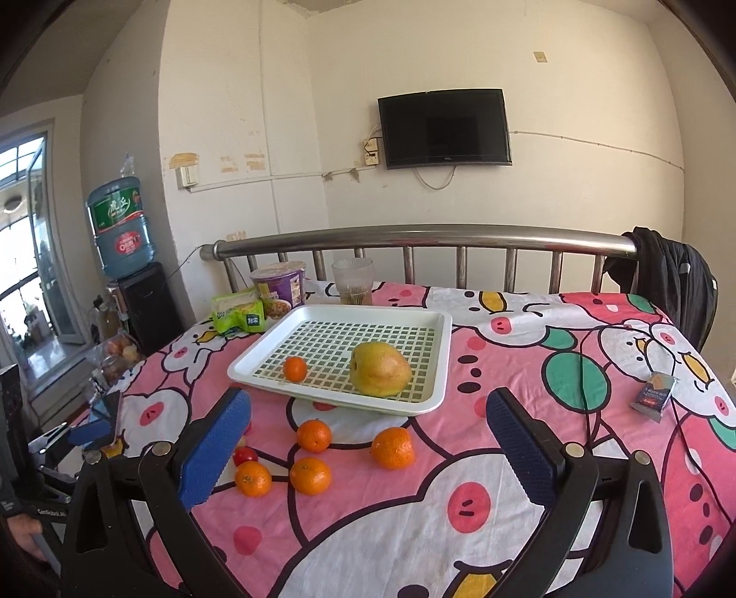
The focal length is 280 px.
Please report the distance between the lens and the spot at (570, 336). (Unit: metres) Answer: ~0.421 m
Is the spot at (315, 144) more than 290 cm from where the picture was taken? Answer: no
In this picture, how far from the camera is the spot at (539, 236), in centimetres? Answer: ~59.3 cm
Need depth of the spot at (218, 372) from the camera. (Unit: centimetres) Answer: ~44.3 cm
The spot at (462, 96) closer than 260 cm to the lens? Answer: yes
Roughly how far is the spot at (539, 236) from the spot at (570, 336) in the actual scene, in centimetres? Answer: ~29.3 cm
